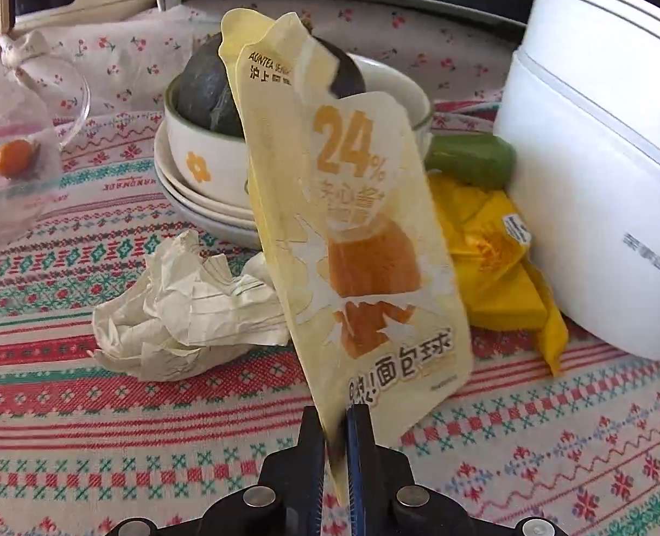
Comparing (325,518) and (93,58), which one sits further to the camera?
(93,58)

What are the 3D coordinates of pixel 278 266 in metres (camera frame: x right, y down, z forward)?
(-0.011, 0.000, 0.085)

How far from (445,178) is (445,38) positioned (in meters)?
0.196

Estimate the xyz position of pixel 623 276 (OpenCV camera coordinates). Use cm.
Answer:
(14.6, 0.1, 16.4)

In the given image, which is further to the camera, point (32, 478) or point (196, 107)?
point (196, 107)

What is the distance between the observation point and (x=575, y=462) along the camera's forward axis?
0.497 feet

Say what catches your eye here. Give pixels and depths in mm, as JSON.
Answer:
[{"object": "crumpled paper", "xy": [185, 312], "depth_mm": 138}, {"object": "yellow snack pouch", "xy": [364, 247], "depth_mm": 107}, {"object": "white pot", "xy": [635, 187], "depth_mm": 142}, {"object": "yellow wrapper", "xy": [500, 280], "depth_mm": 184}]

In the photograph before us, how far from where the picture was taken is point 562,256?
187 millimetres

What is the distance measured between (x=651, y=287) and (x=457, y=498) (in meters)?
0.140

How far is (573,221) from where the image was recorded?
0.578 feet

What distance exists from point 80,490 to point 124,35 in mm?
348

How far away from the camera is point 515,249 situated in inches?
7.33

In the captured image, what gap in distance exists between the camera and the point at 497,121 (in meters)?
0.233

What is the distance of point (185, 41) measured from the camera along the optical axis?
0.967 ft

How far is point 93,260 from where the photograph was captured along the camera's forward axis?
21.4 cm

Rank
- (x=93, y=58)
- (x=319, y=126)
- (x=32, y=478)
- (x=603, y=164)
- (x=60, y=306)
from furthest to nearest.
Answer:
1. (x=93, y=58)
2. (x=60, y=306)
3. (x=603, y=164)
4. (x=32, y=478)
5. (x=319, y=126)

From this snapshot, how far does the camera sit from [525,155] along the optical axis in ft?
0.649

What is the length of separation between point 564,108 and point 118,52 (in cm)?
35.0
